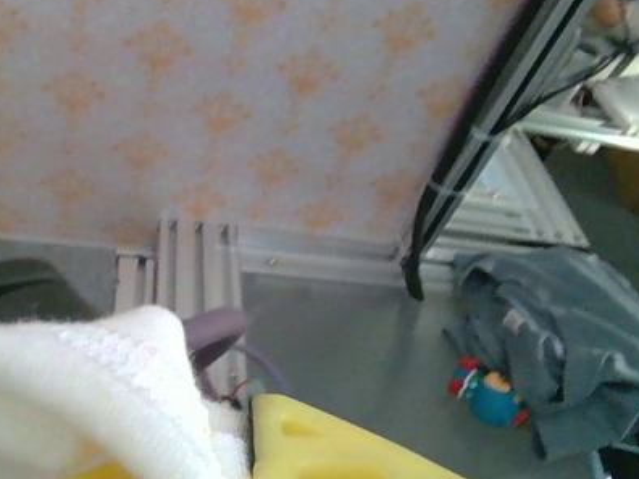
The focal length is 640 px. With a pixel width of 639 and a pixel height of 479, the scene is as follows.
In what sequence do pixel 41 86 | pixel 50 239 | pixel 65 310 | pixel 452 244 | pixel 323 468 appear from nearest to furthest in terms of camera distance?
pixel 323 468 → pixel 65 310 → pixel 41 86 → pixel 50 239 → pixel 452 244

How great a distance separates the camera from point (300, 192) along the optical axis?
70.3cm

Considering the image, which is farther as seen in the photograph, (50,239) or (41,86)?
(50,239)

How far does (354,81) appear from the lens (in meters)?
0.60

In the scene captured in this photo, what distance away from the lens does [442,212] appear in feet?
2.37

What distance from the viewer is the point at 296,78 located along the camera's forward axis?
0.59 meters

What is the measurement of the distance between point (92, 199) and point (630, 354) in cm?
57.3

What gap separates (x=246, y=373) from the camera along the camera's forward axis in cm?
61.3

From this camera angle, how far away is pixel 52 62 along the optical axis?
1.758 ft

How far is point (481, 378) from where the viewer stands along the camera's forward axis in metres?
0.66

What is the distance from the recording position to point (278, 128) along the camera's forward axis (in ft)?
2.07

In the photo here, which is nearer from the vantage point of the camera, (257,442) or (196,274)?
(257,442)

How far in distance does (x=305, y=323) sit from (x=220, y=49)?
29.5cm

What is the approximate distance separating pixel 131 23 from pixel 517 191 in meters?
0.65

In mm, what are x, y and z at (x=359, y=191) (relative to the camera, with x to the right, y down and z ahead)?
(42, -55, 716)

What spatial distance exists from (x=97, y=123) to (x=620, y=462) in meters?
0.61

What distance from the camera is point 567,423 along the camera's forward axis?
0.65m

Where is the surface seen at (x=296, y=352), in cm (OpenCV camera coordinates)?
(-2.5, 11.3, 65.0)

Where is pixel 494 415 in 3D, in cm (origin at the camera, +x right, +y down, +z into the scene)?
(16.4, 16.6, 63.8)

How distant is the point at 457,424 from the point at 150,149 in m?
0.41

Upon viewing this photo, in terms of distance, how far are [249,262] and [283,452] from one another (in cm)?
63.5

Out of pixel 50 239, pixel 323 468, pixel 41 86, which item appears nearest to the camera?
pixel 323 468
